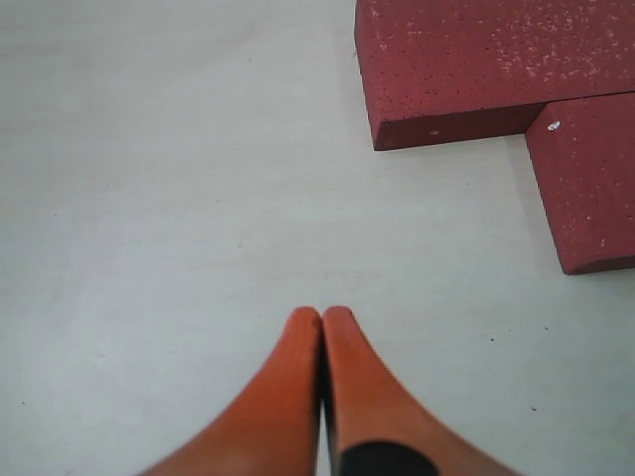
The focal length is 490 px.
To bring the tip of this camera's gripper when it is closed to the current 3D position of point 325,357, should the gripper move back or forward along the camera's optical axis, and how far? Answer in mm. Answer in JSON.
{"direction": "back", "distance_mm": 25}

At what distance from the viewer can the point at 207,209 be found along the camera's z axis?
39.6cm

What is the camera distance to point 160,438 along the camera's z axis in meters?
0.342

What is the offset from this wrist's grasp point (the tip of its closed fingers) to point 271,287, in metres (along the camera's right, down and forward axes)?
(-0.035, 0.023, 0.254)

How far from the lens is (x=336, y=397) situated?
7.9 cm

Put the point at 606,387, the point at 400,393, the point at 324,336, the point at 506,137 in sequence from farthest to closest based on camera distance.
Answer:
the point at 506,137
the point at 606,387
the point at 324,336
the point at 400,393

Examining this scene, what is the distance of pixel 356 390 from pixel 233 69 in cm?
40.2

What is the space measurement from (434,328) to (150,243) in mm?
228

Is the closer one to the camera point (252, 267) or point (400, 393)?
point (400, 393)

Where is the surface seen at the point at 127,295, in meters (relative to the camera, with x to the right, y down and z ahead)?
(-0.143, 0.060, 0.375)

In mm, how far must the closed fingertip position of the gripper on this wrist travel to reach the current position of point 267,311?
254

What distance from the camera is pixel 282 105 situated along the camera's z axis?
426 millimetres

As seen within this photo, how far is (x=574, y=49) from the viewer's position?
380mm

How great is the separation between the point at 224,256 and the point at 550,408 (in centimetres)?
25.9

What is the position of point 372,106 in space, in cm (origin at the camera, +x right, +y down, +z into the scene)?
(4.6, -8.8, 39.2)

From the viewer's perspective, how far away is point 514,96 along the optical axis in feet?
1.205

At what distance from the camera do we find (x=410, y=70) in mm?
377

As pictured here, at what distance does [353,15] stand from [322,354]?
0.420 metres

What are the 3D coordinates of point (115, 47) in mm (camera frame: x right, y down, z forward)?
(-183, -154, 450)

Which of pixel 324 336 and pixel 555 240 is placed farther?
pixel 555 240

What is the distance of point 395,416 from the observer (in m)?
0.072

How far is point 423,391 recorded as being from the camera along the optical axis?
0.348m

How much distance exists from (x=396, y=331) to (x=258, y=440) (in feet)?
1.012

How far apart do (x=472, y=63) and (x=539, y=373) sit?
0.765 feet

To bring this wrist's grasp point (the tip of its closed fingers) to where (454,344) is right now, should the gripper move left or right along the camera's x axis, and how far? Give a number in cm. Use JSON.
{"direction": "right", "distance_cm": 10.0}

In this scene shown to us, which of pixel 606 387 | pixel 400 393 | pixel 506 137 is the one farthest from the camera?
pixel 506 137

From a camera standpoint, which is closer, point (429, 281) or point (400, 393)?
point (400, 393)
